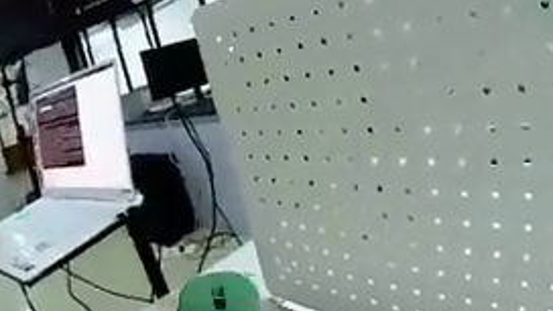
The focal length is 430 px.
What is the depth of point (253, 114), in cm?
44.2
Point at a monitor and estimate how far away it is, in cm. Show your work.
Location: (80, 139)
Edges: (71, 76), (87, 195)
Size in the image = sqrt((87 - 71)^2 + (195 - 76)^2) = 120 px
Physical size: about 23.4 cm
Depth = focal length * physical size / size in the image = 430 * 23.4 / 120 = 83.8 cm
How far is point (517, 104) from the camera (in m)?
0.235
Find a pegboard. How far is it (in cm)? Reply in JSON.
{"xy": [490, 179], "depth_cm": 26.5}
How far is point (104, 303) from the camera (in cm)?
207.0
